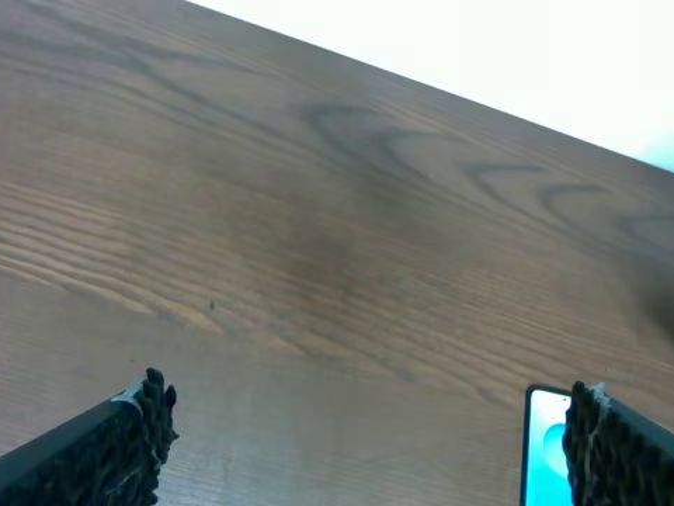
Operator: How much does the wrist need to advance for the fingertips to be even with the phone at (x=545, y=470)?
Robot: Estimated 217 mm.
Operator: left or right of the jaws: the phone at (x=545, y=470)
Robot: right
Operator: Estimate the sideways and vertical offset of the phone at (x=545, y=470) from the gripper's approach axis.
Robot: Move 159 mm right and 291 mm down.
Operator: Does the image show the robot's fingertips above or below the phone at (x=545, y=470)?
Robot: The robot's fingertips appear above the phone at (x=545, y=470) in the image.
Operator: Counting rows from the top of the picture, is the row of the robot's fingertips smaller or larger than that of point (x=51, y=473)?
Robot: The row number is smaller for the robot's fingertips.
